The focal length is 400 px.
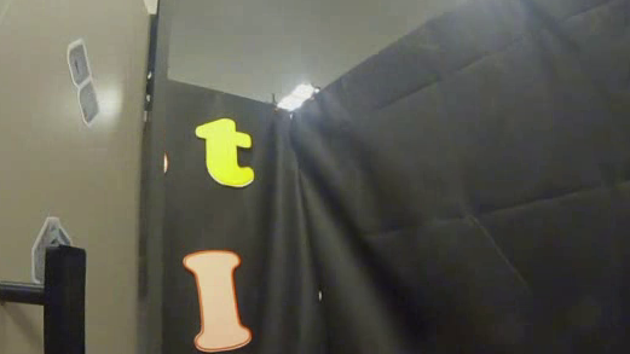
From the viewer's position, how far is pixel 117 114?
286mm

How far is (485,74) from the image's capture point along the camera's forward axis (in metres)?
0.82

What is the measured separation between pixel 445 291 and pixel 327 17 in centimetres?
128.8

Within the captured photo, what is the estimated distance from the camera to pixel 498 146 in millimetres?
776

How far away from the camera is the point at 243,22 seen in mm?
1443

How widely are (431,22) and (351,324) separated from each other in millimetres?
951

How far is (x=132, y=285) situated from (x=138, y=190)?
0.339 feet

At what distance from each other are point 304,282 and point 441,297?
44.2 cm

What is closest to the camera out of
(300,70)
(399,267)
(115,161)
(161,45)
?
(115,161)

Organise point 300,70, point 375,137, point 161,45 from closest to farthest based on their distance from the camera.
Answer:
point 161,45 < point 375,137 < point 300,70

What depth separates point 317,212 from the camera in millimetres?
1182

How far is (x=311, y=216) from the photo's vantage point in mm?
1191

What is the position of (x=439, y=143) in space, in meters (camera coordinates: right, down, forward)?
(0.306, -0.097, 0.899)

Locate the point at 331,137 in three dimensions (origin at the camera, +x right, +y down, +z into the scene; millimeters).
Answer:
(57, -139, 1200)

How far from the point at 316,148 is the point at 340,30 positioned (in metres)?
0.71

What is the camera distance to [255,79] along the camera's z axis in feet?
5.02

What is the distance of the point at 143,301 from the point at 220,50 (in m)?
1.41

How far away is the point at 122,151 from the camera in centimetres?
29.4

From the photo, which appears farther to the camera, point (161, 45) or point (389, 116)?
point (389, 116)

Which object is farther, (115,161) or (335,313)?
(335,313)

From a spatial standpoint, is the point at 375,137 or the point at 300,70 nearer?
the point at 375,137

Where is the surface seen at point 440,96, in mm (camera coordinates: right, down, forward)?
(326, -230, 918)

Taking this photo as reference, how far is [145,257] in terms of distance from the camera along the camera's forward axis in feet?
1.04
